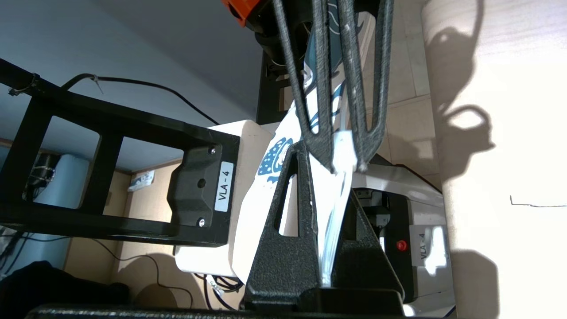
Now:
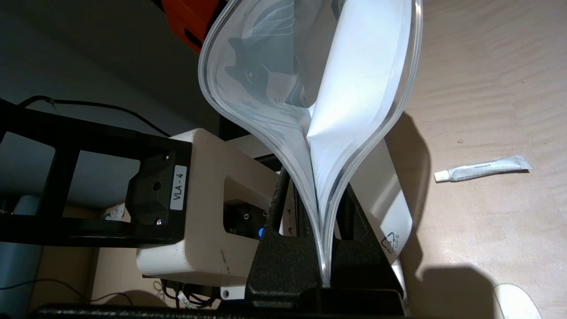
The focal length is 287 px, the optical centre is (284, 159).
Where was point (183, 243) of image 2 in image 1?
[227, 248]
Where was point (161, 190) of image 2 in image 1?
[205, 188]
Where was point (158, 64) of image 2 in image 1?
[197, 35]
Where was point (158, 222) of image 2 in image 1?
[201, 223]
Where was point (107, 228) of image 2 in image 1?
[150, 230]
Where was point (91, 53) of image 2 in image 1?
[132, 21]
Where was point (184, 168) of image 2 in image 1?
[231, 165]
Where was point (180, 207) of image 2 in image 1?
[224, 208]
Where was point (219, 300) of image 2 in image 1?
hidden
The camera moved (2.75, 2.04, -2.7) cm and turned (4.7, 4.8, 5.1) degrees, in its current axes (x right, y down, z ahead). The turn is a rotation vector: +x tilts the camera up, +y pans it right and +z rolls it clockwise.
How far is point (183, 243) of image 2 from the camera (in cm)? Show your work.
Same point in image 1: (227, 248)
Lens distortion: small
Corrected for the turn = (227, 248) rotated by (-4.7, -4.8, -5.1) degrees = (209, 283)
Parallax in y = 283 - 243 = 40 px
Pixels from centre = 283 - 159 = 124 px
Depth = (focal length * move down - pixels from centre * move ahead) / parallax = (287 * 2.04 - 124 * (-2.7)) / 40 = (585.48 - (-334.8)) / 40 = 920.28 / 40 = 23.0 cm
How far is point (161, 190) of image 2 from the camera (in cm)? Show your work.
Same point in image 1: (205, 188)
Lens distortion: small
Corrected for the turn = (205, 188) rotated by (-4.7, -4.8, -5.1) degrees = (181, 221)
Parallax in y = 221 - 190 = 31 px
Pixels from centre = 221 - 159 = 62 px
Depth = (focal length * move down - pixels from centre * move ahead) / parallax = (287 * 2.04 - 62 * (-2.7)) / 31 = (585.48 - (-167.4)) / 31 = 752.88 / 31 = 24.3 cm
